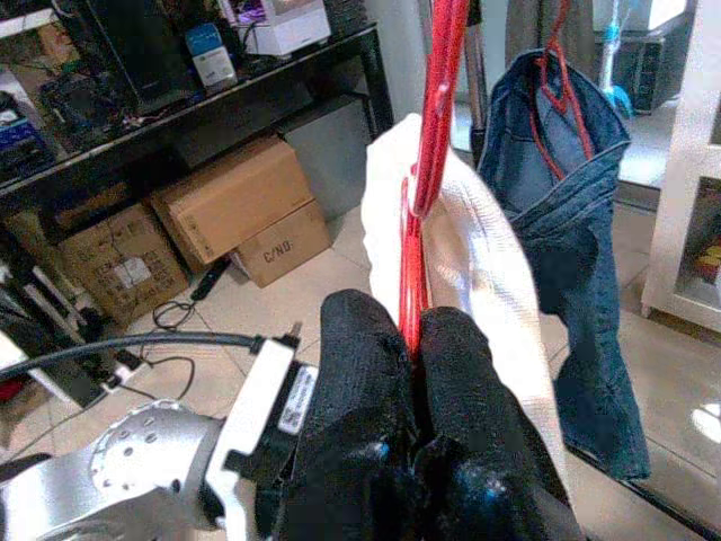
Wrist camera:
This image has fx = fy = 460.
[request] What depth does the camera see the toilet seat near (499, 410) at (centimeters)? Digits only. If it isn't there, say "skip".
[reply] skip
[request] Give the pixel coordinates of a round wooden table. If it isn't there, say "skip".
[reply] skip
[request] Need depth of the dark shelf near (203, 96) from the camera. Measure in centimeters. Digits only. If it isn't there, say "skip".
[reply] 135.3
[request] I'd like the distance from the camera to point (304, 20). Measure in centimeters. Digits only.
[reply] 140.5
[request] Estimate how far point (580, 111) lies from point (63, 83) in the physical scene. Measure in centimeters. Digits only.
[reply] 145.3
